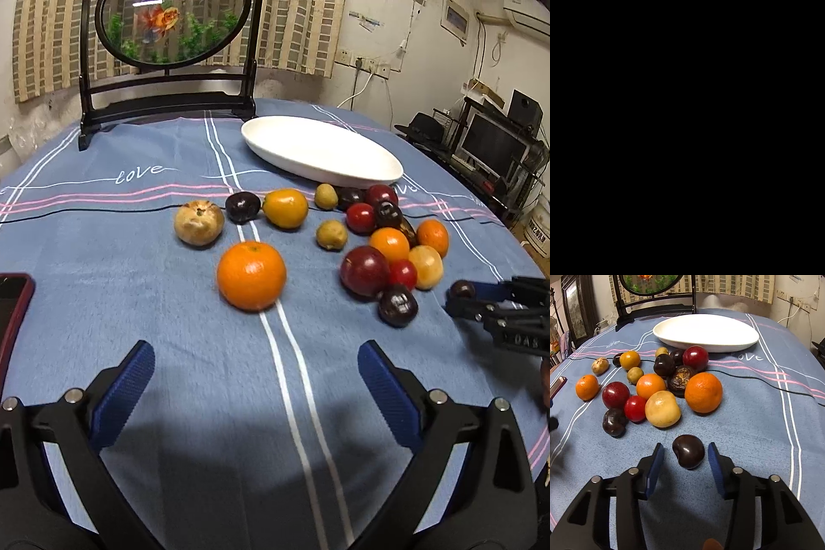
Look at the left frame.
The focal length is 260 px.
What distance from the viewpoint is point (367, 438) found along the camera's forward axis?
11.9 cm

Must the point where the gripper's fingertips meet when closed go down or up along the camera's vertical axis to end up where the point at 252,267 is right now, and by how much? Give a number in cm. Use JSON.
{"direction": "up", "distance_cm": 3.6}

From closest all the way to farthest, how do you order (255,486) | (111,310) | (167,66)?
(255,486), (111,310), (167,66)

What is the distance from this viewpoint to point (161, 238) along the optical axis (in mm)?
205

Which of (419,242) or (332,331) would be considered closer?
(332,331)

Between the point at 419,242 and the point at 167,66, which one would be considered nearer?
the point at 419,242

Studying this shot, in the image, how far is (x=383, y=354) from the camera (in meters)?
0.10

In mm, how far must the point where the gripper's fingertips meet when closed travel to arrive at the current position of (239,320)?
35

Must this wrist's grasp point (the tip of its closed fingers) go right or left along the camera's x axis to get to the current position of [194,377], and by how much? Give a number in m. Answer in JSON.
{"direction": "left", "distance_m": 0.034}

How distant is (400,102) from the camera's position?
3.601ft

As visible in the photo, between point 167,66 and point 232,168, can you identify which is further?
point 167,66

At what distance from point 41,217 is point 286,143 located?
36.9 cm

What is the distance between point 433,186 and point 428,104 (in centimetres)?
131.3

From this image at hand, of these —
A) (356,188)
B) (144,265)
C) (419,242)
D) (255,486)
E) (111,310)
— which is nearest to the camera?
(255,486)

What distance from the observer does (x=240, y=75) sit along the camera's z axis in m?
0.41

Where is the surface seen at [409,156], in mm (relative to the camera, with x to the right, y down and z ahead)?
(299, -255, 473)

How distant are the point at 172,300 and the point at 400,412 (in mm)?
149

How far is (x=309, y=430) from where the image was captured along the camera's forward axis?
0.12 meters

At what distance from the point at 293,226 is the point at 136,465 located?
217 mm

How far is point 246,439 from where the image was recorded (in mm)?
114

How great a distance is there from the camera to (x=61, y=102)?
2.165 ft

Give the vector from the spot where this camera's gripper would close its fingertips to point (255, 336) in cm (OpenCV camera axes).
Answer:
(-0.2, 0.7, 2.6)

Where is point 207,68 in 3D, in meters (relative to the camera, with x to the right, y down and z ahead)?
(-0.268, -0.872, 0.815)

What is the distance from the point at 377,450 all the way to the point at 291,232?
0.627ft

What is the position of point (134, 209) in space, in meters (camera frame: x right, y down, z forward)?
(-0.137, -0.064, 0.225)

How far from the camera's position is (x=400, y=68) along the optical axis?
0.94 meters
